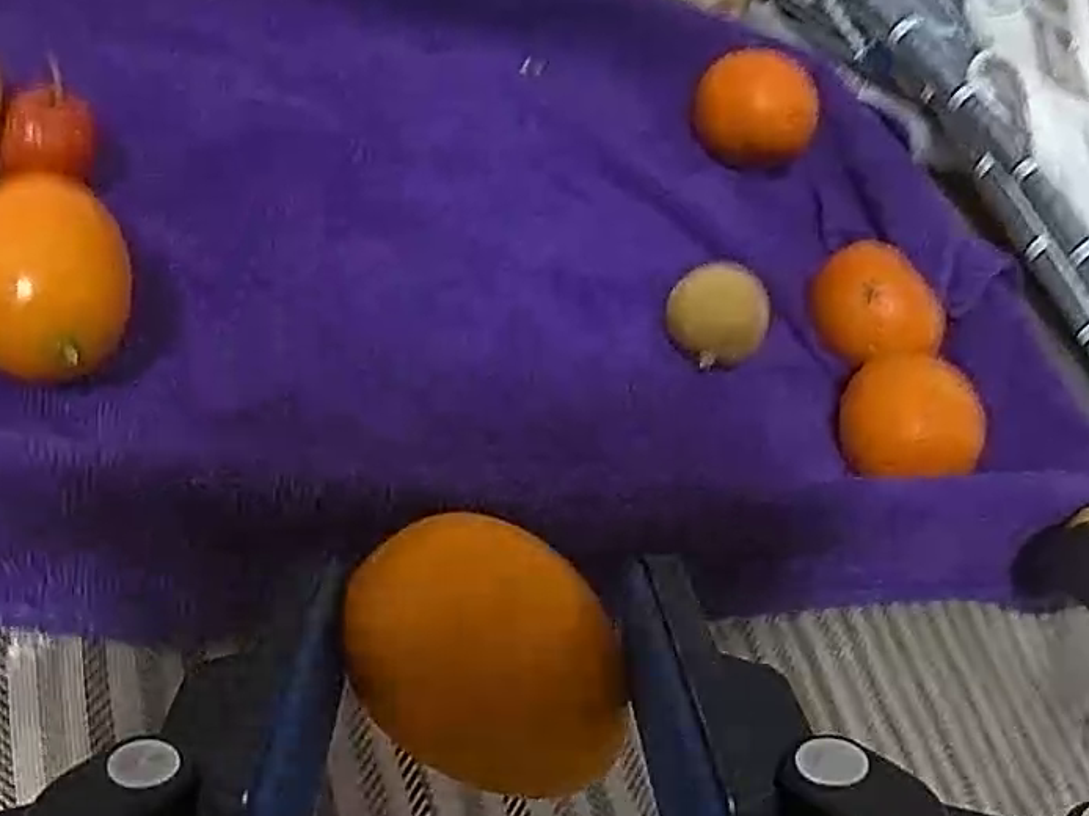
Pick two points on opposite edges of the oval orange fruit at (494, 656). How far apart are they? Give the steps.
Real size ≈ 3.0 cm
Edge pixels: (403, 748), (579, 573)
Size in pixels = √((579 - 403)² + (748 - 573)²) = 248 px
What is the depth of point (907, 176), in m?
0.310
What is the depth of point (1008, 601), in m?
0.229
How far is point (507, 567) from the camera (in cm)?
11.2
